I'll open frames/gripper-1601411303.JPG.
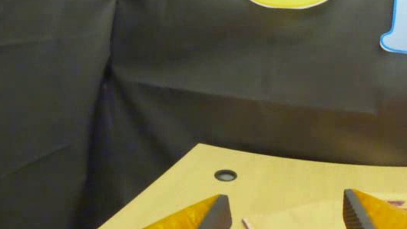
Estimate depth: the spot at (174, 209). The spot at (174, 209) sits about 488 mm away.
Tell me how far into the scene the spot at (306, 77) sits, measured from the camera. 592 mm or so.
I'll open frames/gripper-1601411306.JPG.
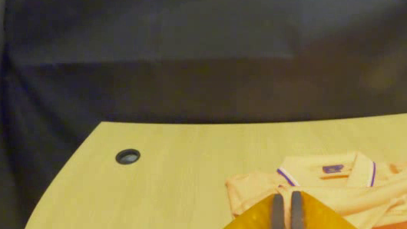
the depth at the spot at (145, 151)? Somewhere near 531 mm.
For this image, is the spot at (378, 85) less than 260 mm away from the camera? No
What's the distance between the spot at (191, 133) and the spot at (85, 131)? Around 385 mm, point to point.
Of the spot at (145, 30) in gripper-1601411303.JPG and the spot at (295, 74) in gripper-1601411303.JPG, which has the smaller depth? the spot at (295, 74) in gripper-1601411303.JPG
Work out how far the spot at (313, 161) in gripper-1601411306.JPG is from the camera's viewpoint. Depth: 418 mm.
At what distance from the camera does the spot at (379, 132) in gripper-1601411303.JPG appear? About 533 mm.
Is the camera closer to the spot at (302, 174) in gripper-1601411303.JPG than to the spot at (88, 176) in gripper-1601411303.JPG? Yes
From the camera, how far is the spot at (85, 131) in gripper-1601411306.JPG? About 722 mm from the camera.
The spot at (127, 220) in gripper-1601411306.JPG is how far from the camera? Estimated at 357 mm.
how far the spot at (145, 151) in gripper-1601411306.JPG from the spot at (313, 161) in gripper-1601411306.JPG The distance is about 349 mm.
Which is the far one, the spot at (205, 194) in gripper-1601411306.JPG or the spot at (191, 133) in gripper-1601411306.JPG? Looks like the spot at (191, 133) in gripper-1601411306.JPG.
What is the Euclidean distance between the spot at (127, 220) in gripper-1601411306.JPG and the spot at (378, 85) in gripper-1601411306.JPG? roughly 623 mm
